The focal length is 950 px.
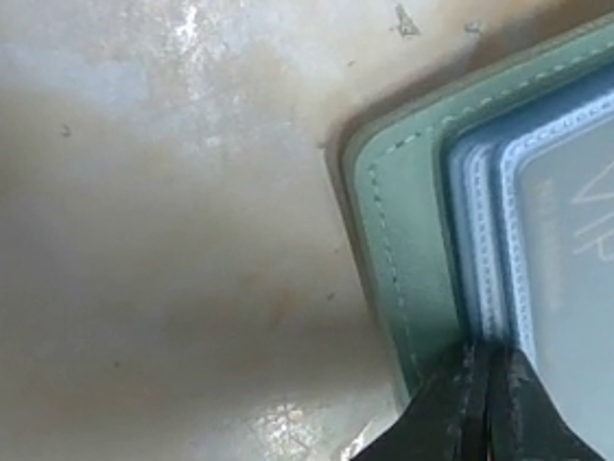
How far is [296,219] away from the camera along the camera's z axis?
0.12m

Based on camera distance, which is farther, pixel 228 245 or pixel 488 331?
pixel 488 331

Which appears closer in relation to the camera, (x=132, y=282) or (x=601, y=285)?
(x=132, y=282)

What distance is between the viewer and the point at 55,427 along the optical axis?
0.12 metres

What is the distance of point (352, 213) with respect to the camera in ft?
0.41

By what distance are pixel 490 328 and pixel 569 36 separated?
1.72 inches

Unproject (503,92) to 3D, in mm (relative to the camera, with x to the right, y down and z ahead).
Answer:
(26, -18, 123)

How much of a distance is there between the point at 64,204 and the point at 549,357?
0.08 m

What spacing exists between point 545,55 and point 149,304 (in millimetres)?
60

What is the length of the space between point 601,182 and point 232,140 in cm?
5.4

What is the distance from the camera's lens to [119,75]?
0.10 metres

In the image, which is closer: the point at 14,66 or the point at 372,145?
the point at 14,66

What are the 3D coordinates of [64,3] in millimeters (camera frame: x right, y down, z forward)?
(-22, -21, 94)

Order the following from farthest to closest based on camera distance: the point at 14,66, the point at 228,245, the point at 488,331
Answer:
the point at 488,331 → the point at 228,245 → the point at 14,66

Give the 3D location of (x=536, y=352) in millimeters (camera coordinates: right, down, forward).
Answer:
(35, 19, 142)

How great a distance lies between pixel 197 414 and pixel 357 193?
0.04m

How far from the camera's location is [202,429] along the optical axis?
0.13 meters

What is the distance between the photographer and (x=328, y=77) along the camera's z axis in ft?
0.37

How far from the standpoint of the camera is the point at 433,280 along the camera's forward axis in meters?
0.13

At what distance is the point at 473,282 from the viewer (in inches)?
5.19

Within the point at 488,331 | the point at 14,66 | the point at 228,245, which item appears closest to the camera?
the point at 14,66

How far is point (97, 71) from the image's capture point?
0.10 meters
